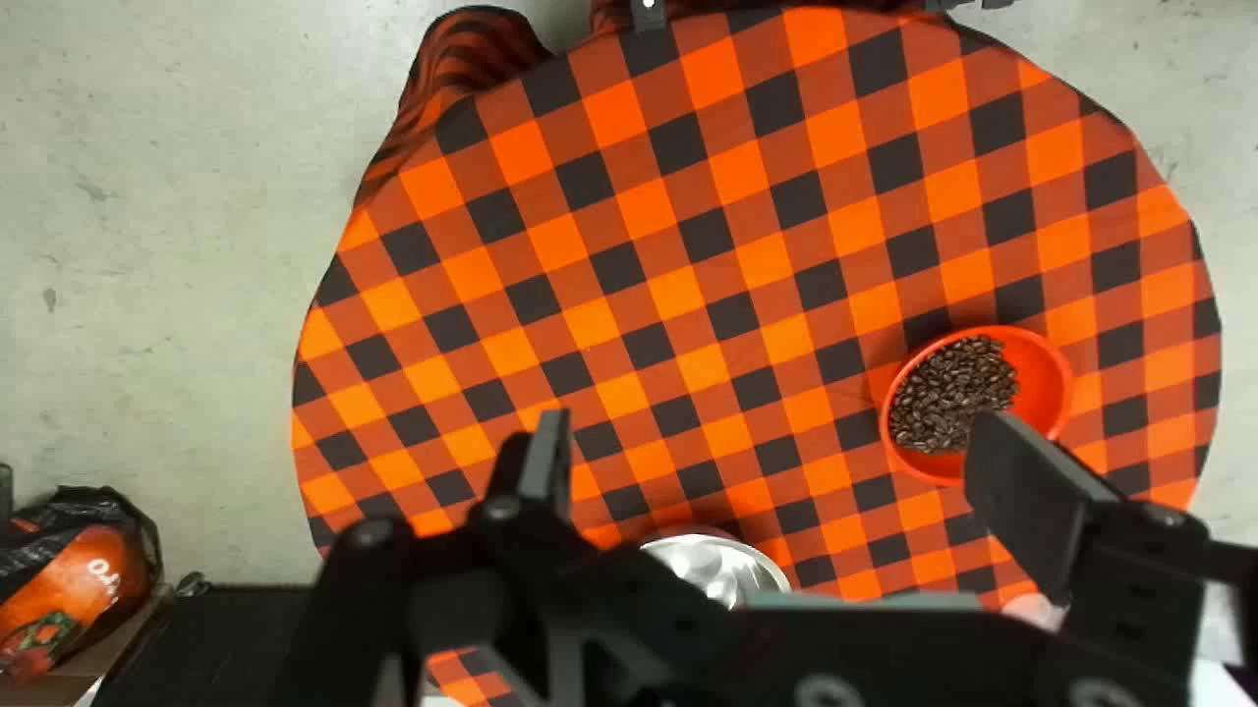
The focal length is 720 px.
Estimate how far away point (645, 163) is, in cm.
59.9
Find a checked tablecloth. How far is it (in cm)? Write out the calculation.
Position in the image: (687, 295)
Edges: (334, 260), (1220, 334)
Apparent size = √((1220 − 334)² + (334 − 260)²) = 889 px
True size ≈ 81.0 cm
Distance = focal length × true size ÷ apparent size = 720 × 81.0 ÷ 889 = 65.6 cm
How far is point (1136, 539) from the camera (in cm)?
10.5
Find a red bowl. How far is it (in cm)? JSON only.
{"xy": [1044, 382], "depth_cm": 66.2}
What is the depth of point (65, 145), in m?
1.283
